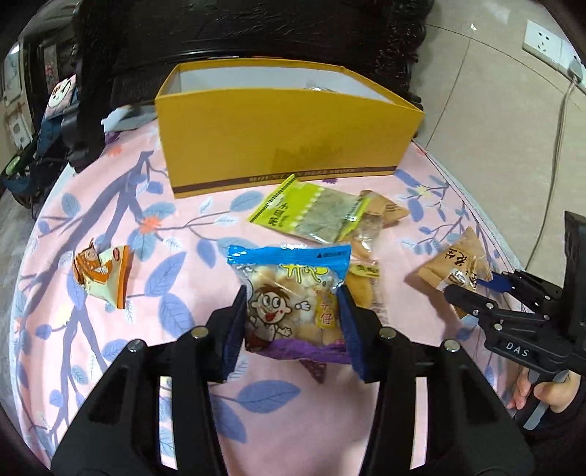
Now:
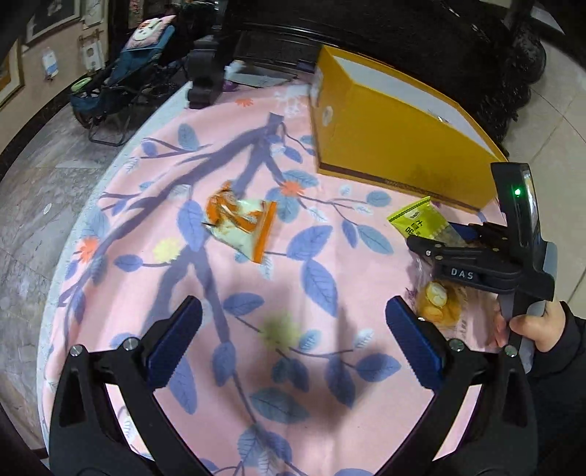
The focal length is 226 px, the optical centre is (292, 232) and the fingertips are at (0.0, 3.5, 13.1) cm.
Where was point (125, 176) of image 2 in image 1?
[31, 257]
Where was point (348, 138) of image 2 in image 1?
[179, 154]
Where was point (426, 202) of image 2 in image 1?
[293, 181]
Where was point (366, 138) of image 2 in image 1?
[197, 146]
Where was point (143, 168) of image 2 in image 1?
[41, 246]
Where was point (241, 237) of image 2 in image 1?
[100, 289]
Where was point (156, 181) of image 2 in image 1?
[47, 256]
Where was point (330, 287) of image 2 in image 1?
[186, 318]
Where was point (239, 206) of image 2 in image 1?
[98, 260]
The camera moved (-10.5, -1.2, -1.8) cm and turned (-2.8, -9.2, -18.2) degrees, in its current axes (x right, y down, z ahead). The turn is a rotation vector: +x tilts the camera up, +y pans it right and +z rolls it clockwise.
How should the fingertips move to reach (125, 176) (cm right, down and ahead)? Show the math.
In image 1: (31, 257)
Lens distortion: too large to triangulate
Estimated depth ≈ 18.9 cm
Right of the camera ≈ -18.1 cm
Down from the camera ≈ -6.1 cm
From the fingertips = (right, down, depth) - fingertips = (-18.1, -6.1, 18.9) - (0.0, 3.5, 13.1) = (-18.1, -9.6, 5.8) cm
Would the fingertips close on that exact spot? no
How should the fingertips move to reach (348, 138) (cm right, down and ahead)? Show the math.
In image 1: (179, 154)
Lens distortion: too large to triangulate
Estimated depth ≈ 21.8 cm
Right of the camera ≈ 5.9 cm
Down from the camera ≈ -9.9 cm
From the fingertips = (right, down, depth) - fingertips = (5.9, -9.9, 21.8) - (0.0, 3.5, 13.1) = (5.9, -13.4, 8.7) cm
Would the fingertips close on that exact spot? no
